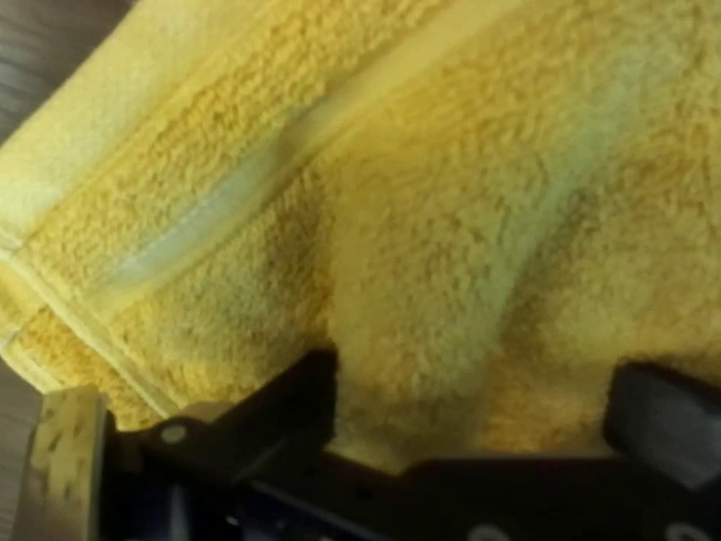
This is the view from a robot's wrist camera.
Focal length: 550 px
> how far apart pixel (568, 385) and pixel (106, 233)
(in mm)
115 millimetres.
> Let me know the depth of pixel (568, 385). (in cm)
13.2 centimetres.
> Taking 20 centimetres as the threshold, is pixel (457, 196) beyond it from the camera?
Nope.
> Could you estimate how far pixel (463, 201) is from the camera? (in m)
0.116 metres.
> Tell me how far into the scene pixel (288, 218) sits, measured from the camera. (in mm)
127 millimetres.
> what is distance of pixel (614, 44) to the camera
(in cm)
10.6 centimetres.
